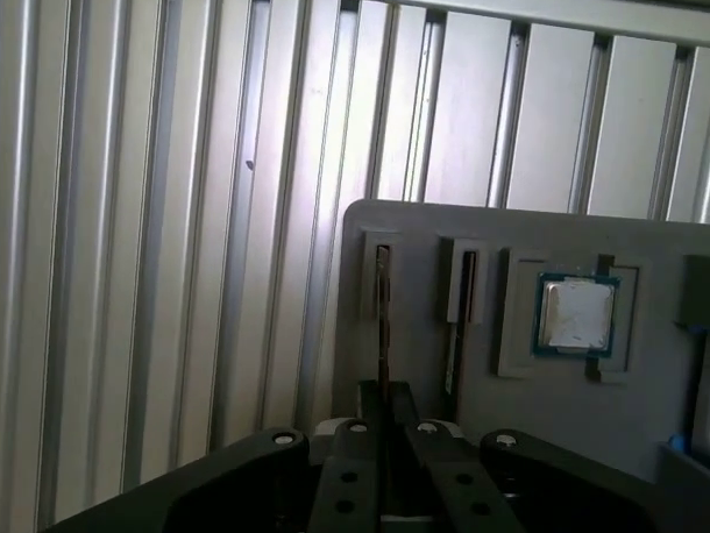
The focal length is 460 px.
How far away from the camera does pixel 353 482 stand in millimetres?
93

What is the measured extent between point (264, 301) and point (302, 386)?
0.147 feet

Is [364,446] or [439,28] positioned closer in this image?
[364,446]

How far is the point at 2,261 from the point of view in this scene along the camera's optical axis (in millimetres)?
210

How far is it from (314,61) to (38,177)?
0.138 metres

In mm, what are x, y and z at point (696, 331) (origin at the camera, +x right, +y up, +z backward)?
(159, -30, -213)

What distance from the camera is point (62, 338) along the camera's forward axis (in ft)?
0.703

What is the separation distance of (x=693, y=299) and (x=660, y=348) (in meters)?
0.027

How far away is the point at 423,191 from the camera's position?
215 millimetres

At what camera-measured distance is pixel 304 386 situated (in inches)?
8.70

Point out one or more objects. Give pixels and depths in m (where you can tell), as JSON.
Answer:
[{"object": "square silver chip", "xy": [575, 315], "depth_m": 0.202}, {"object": "ram", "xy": [464, 305], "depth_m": 0.202}, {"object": "grey holder tray", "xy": [418, 225], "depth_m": 0.206}, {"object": "thin card", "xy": [382, 310]}]

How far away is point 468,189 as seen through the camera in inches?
8.48

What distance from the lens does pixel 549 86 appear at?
0.214m

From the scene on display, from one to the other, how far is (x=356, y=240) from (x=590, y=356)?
0.119m

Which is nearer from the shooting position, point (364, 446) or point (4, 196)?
point (364, 446)

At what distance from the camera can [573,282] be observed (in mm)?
202

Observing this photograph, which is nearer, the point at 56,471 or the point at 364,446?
the point at 364,446

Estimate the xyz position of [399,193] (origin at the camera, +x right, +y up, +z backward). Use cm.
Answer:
(2.1, 3.4, -21.4)
